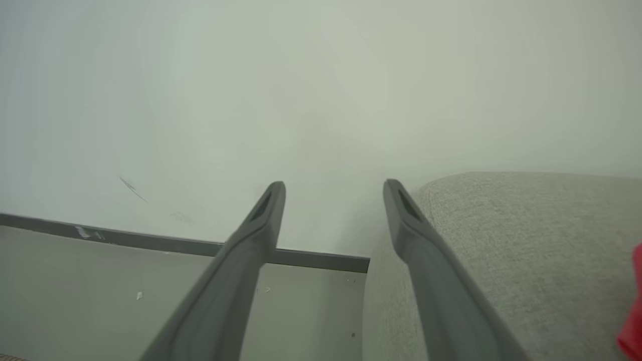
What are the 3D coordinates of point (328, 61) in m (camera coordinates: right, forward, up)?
(0.009, 0.291, 0.136)

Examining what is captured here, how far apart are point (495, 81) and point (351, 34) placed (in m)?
0.17

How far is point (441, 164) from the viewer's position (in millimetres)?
350

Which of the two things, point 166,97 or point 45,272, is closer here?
point 166,97

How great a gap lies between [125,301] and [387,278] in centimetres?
51.7

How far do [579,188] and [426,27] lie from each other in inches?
8.01

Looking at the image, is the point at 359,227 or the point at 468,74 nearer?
the point at 468,74

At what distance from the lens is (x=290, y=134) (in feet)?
1.16

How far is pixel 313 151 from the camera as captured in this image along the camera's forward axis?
365 millimetres

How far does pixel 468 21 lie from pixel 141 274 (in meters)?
0.69

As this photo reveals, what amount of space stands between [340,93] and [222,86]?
155mm

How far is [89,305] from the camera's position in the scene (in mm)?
450

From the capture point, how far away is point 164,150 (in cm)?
40.0

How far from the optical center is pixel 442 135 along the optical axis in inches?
12.80

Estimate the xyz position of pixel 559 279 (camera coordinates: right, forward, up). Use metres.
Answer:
(0.126, 0.127, -0.054)

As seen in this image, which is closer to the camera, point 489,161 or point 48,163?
point 489,161

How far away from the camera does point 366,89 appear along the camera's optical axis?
0.30 m

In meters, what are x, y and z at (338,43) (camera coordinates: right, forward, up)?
(0.020, 0.278, 0.151)

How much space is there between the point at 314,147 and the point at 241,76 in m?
0.13

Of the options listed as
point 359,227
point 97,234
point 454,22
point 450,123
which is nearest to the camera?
point 454,22

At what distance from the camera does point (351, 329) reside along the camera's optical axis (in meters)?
0.43

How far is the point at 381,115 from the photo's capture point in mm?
320

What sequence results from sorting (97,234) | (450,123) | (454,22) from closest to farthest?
(454,22) → (450,123) → (97,234)
